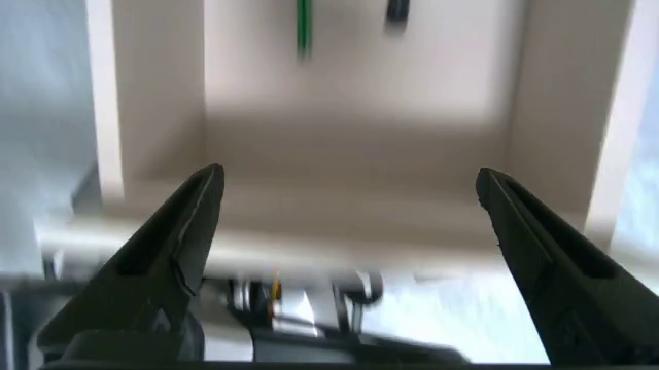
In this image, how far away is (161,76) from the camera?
308mm

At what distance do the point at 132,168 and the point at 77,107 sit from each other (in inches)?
25.95

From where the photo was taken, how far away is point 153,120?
0.303m

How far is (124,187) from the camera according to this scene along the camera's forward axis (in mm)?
273

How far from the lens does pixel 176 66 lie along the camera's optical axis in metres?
0.328

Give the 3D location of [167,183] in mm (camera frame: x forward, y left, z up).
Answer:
(318, 154, 0)

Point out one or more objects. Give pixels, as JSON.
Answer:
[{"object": "chopsticks", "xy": [304, 26]}]

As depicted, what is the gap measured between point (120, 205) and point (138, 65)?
11.8cm

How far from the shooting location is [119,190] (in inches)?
10.73

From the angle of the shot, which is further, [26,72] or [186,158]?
[26,72]

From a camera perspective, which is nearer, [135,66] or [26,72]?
[135,66]

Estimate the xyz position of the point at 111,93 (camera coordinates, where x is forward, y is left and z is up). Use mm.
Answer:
(257, 168, 70)

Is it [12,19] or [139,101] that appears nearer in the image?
[139,101]

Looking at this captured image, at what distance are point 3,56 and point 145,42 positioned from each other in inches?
30.36

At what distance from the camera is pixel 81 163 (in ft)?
2.648

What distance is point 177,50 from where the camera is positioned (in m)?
0.328

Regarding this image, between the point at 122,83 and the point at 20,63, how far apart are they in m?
0.759

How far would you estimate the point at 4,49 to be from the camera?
752 millimetres
